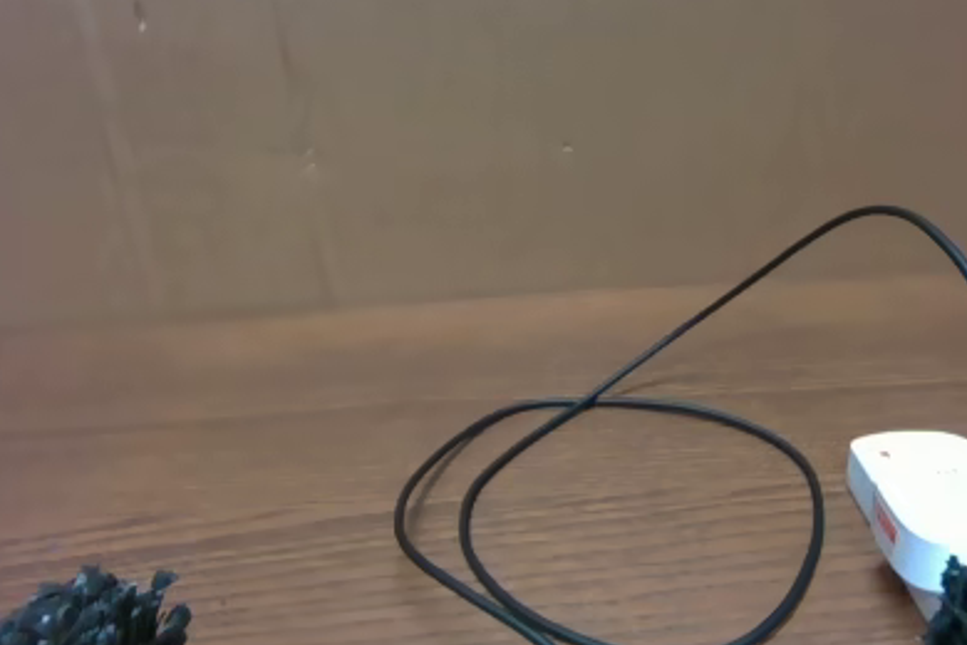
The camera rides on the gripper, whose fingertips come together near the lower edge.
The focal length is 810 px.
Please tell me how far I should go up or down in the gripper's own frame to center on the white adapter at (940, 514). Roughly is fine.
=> down: 12 cm
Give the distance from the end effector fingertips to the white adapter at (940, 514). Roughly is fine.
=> roughly 25 cm
